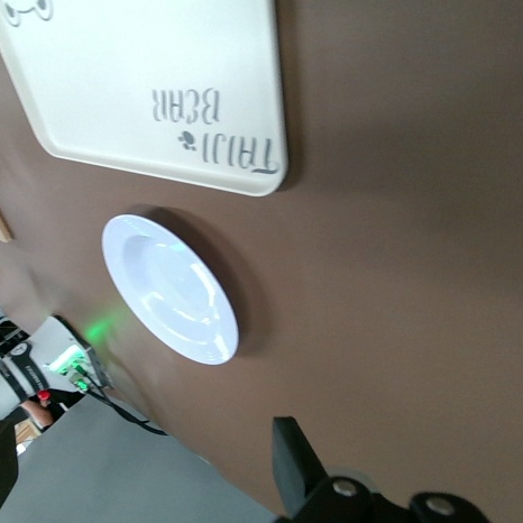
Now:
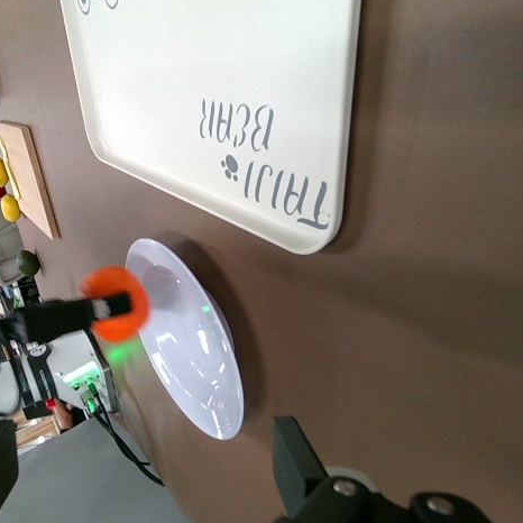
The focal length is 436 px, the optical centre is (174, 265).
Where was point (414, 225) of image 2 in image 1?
[339, 156]
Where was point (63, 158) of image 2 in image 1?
[6, 162]
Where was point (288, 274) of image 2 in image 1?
[252, 214]
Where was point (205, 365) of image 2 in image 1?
[195, 308]
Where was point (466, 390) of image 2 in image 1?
[394, 260]
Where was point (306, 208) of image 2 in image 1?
[258, 160]
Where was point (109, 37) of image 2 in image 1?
[46, 45]
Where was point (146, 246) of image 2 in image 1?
[121, 222]
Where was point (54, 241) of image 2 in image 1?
[7, 243]
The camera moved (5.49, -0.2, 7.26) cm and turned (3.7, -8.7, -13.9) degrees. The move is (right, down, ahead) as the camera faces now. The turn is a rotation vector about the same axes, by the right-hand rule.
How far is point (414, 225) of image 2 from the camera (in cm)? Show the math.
Same point in image 1: (339, 156)
Lens distortion: small
Corrected for the turn = (339, 156) rotated by (-3.7, 8.7, 13.9) degrees = (437, 232)
Shift in x = 437 − 414 = 23 px
Pixels from centre = 437 − 174 = 263 px
Depth = (focal length × move right − pixels from centre × move ahead) ÷ shift = (436 × 5.49 − 263 × 7.26) ÷ 23 = (2393.64 − 1909.38) ÷ 23 = 484.26 ÷ 23 = 21.1 cm
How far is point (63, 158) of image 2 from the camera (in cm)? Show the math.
Same point in image 1: (6, 162)
Lens distortion: small
Corrected for the turn = (6, 162) rotated by (-3.7, 8.7, 13.9) degrees = (104, 167)
Shift in x = 104 − 63 = 41 px
Pixels from centre = 104 − 174 = -70 px
Depth = (focal length × move right − pixels from centre × move ahead) ÷ shift = (436 × 5.49 − (-70) × 7.26) ÷ 41 = (2393.64 − (-508.2)) ÷ 41 = 2901.84 ÷ 41 = 70.8 cm
